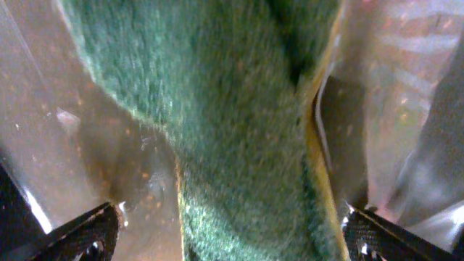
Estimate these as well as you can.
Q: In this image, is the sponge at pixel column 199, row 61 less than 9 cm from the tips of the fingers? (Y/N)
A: Y
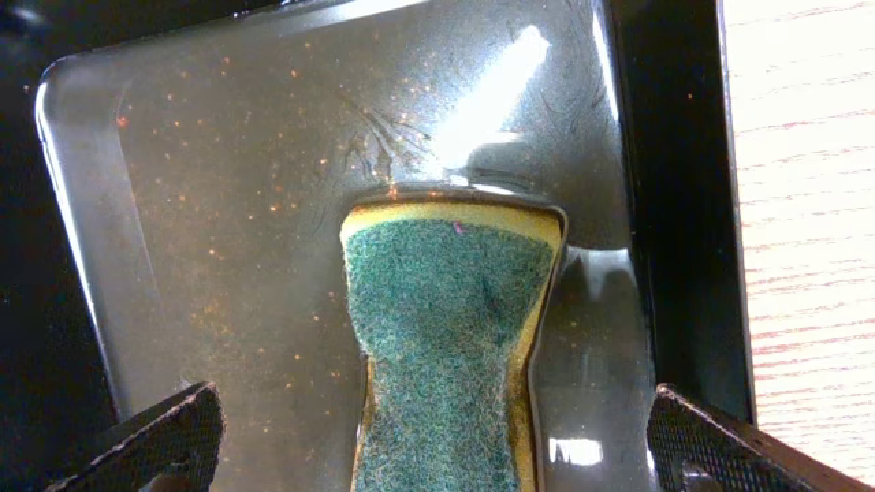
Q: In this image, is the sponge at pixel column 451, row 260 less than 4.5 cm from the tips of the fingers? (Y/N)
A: Y
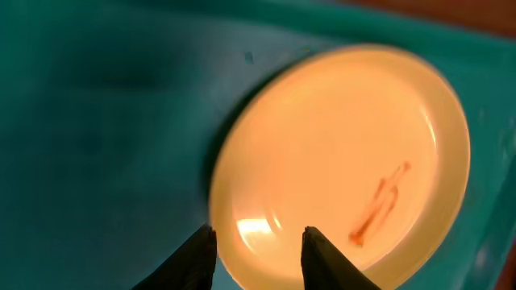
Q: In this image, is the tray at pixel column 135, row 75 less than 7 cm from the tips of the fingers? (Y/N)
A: N
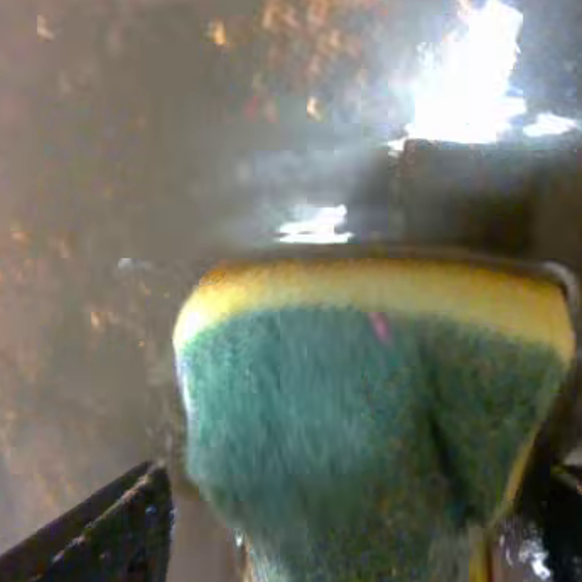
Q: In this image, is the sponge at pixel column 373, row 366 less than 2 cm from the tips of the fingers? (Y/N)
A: N
